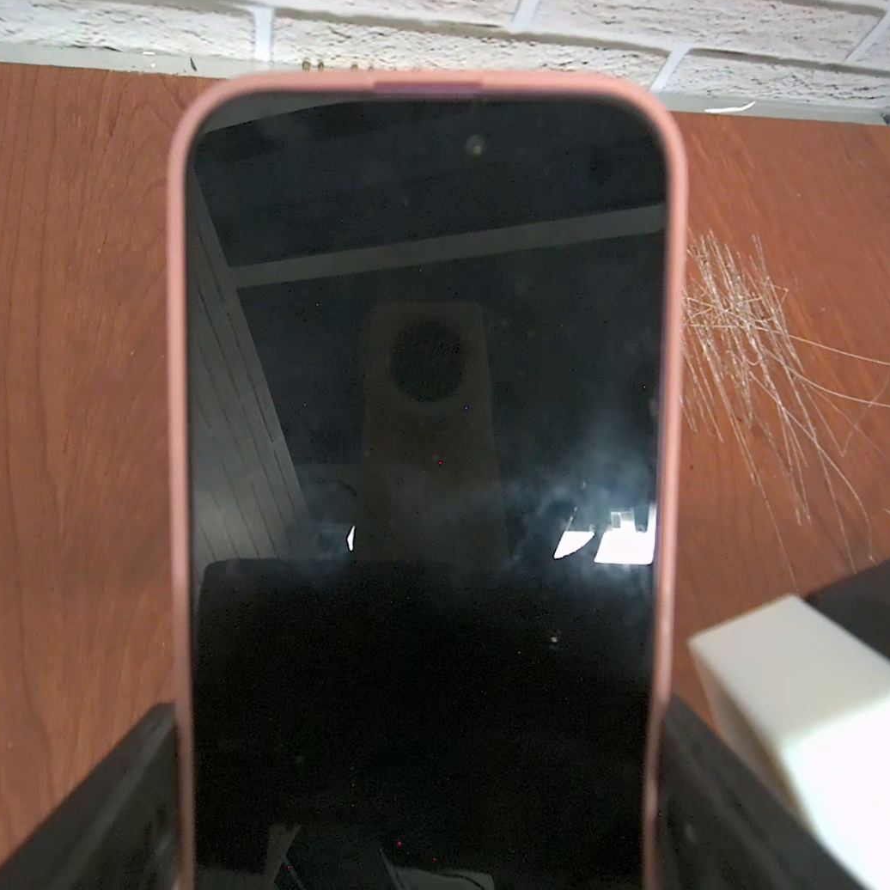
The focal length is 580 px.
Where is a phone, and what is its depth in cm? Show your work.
Location: (452, 616)
Edges: (171, 480), (674, 480)
Apparent size = 674 - 171 = 503 px
Physical size: about 7.7 cm
Distance from the camera = focal length * physical size / apparent size = 580 * 7.7 / 503 = 8.9 cm
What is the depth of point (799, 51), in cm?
46.2
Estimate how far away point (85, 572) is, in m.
0.225
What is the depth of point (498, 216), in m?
0.083
